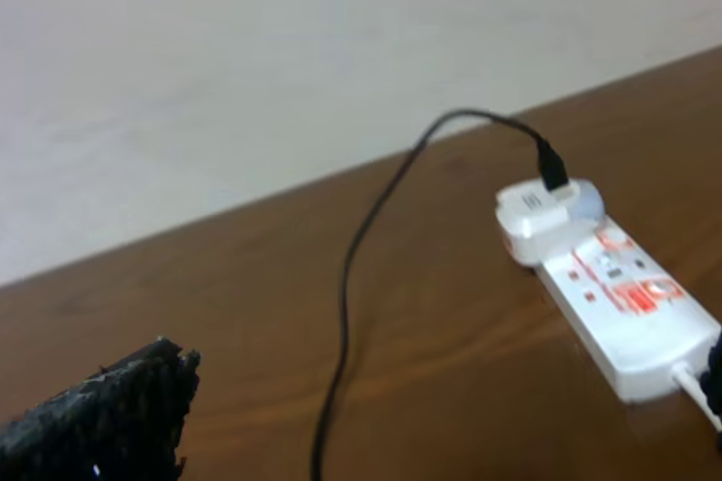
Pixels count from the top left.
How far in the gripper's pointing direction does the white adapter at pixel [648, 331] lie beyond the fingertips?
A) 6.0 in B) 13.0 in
A
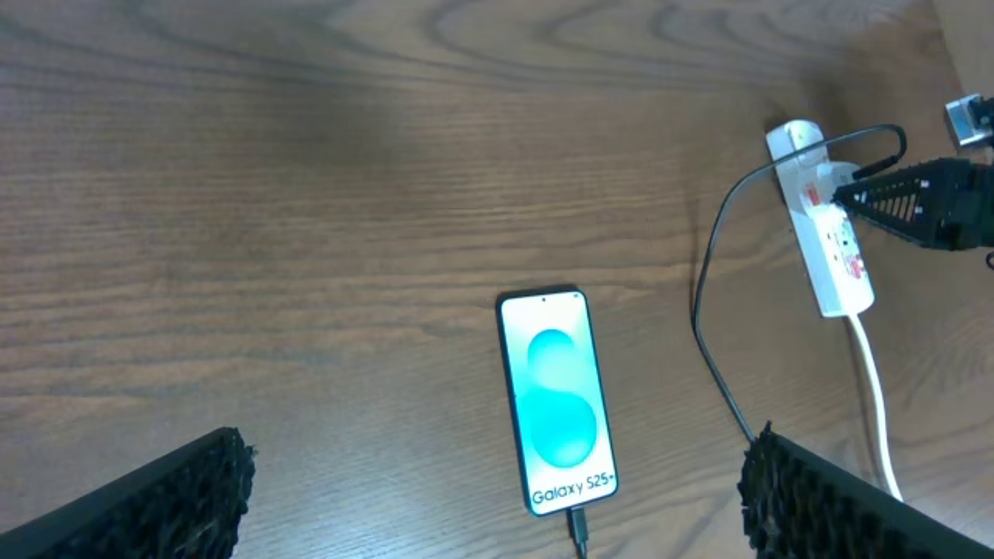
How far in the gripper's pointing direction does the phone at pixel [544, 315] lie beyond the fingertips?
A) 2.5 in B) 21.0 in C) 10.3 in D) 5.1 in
C
